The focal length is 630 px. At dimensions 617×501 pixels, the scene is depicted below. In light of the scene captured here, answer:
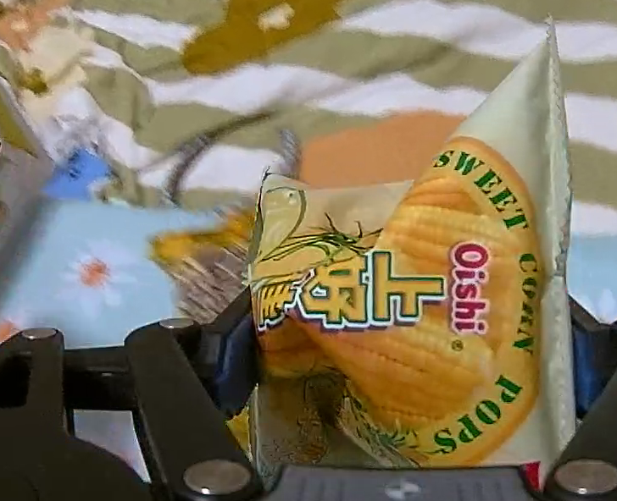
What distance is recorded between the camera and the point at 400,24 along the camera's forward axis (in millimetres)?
716

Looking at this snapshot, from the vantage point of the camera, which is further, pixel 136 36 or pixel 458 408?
pixel 136 36

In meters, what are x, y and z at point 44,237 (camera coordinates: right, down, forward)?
(-0.185, -0.004, 0.415)

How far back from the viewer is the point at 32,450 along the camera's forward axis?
6.5 cm

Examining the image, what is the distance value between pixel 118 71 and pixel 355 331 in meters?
0.818

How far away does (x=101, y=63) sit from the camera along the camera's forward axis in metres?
0.852

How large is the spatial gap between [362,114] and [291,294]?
0.577 metres

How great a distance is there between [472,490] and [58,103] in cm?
89.0

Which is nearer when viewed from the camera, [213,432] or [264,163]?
[213,432]

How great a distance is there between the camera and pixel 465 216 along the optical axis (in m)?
0.110

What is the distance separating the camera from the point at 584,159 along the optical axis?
0.549 metres

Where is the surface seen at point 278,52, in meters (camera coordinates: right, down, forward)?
(-0.040, -0.241, 0.745)

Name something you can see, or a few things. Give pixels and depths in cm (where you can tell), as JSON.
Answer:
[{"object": "braided cord", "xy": [197, 158]}, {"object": "green-striped floral blanket", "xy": [476, 6], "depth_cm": 70.9}]

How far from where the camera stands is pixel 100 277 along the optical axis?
0.379 m

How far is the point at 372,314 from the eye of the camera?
0.111m

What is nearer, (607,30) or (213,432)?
(213,432)

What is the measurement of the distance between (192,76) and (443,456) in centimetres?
77.0

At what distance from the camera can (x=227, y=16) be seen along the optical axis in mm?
879
